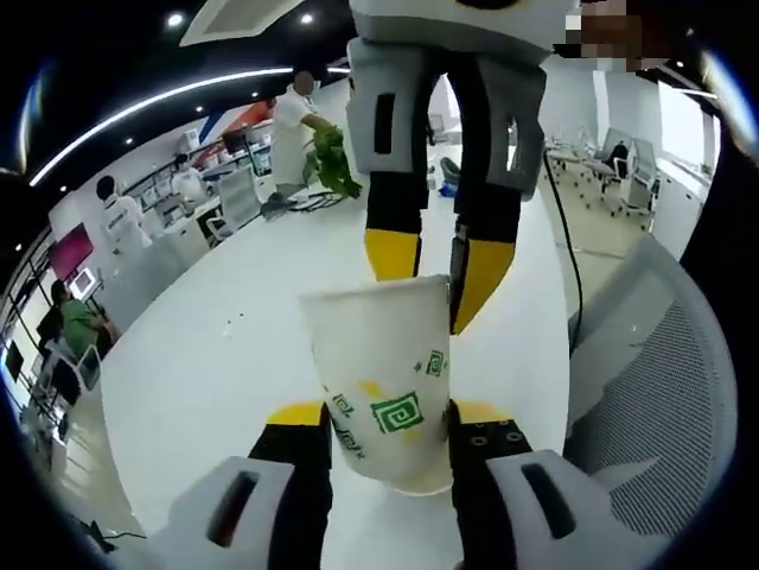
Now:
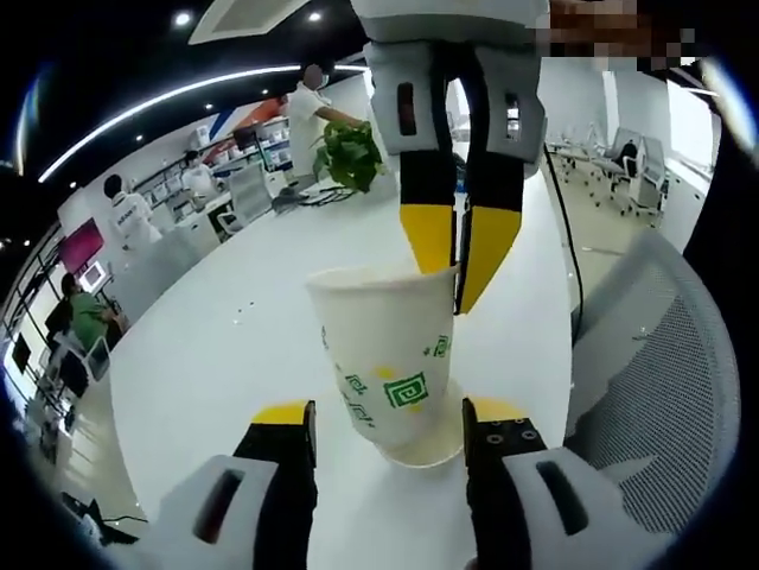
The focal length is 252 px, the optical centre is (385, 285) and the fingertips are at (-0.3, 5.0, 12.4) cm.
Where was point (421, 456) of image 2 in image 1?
[419, 485]
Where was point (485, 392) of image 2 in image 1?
[474, 396]
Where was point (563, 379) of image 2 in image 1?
[561, 389]
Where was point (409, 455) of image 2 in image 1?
[406, 485]
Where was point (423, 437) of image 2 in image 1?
[421, 467]
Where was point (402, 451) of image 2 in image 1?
[398, 482]
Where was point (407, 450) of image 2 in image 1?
[403, 480]
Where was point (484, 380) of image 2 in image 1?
[479, 386]
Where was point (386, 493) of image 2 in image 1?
[384, 521]
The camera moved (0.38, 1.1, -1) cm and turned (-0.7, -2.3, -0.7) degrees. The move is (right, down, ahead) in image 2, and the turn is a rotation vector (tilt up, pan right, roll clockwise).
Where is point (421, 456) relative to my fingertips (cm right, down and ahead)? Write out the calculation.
Match in image 1: (419, 485)
Lens distortion: too large to triangulate
Estimated depth ≈ 13.0 cm
Right of the camera ≈ 2.2 cm
Down from the camera ≈ 10.6 cm
From the fingertips = (right, down, depth) − fingertips = (2.2, 10.6, 13.0) − (-0.3, 5.0, 12.4) = (2.5, 5.6, 0.6) cm
Between the fingers? no
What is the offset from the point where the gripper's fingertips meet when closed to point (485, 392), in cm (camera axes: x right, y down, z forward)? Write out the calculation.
Match in image 1: (474, 396)
Lens distortion: too large to triangulate
Estimated depth ≈ 26.2 cm
Right of the camera ≈ 11.8 cm
Down from the camera ≈ 12.6 cm
From the fingertips = (right, down, depth) − fingertips = (11.8, 12.6, 26.2) − (-0.3, 5.0, 12.4) = (12.1, 7.6, 13.8) cm
Between the fingers? no
